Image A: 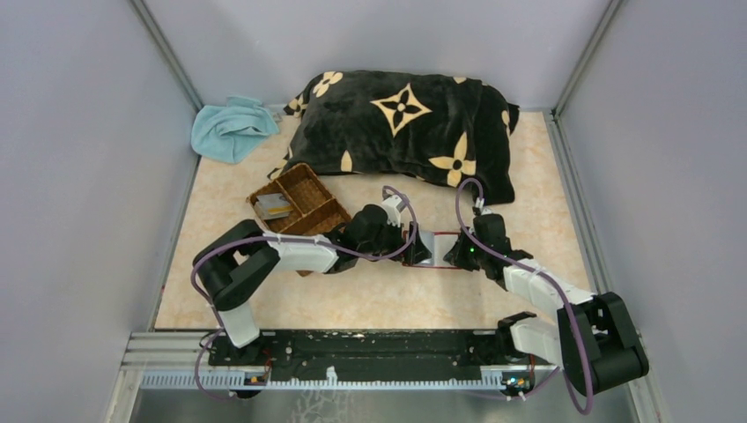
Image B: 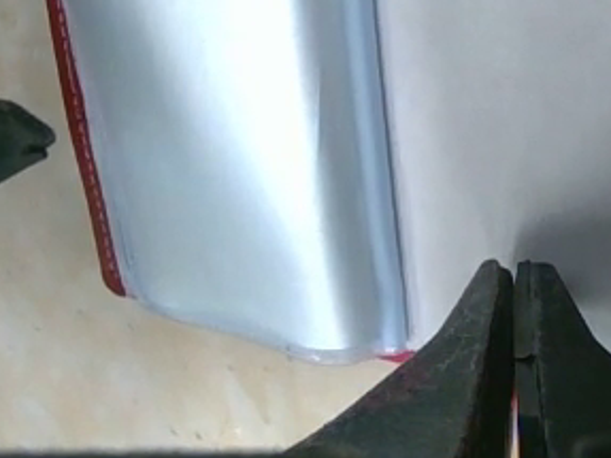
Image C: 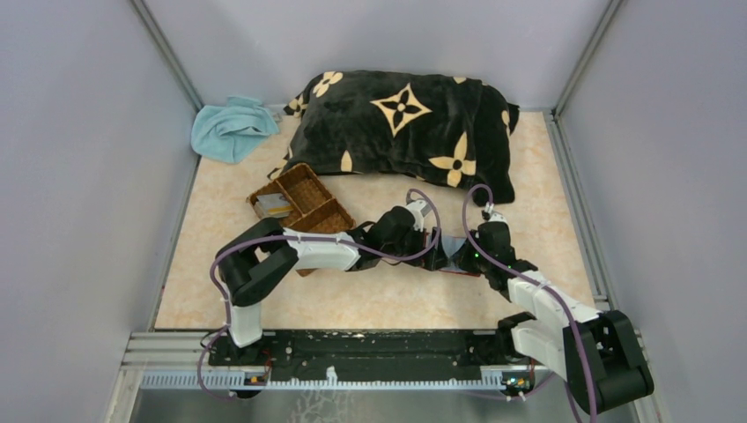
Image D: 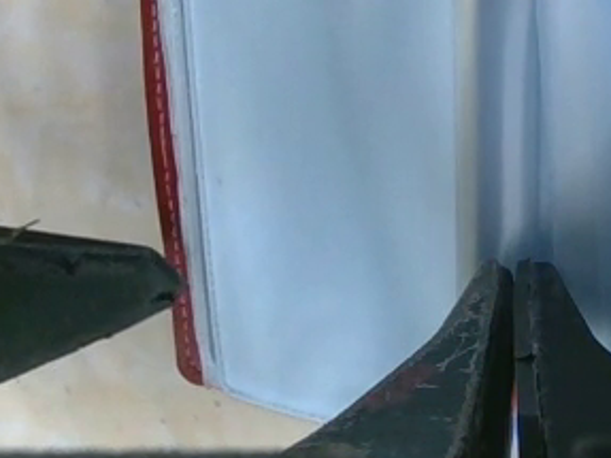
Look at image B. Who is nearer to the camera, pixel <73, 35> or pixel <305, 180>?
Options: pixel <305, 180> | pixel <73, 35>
pixel <305, 180>
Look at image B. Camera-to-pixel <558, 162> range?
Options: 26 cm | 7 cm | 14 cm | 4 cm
14 cm
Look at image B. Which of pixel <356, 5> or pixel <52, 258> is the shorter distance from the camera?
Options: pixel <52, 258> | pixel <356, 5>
pixel <356, 5>
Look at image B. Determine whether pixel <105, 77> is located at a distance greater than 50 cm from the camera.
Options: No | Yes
No
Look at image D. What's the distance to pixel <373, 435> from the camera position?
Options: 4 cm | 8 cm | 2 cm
8 cm
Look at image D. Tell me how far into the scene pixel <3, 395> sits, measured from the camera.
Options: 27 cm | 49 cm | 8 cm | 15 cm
27 cm
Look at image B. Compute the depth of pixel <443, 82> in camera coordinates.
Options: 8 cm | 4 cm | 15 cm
15 cm
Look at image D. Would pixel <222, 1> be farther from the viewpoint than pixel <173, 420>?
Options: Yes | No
No
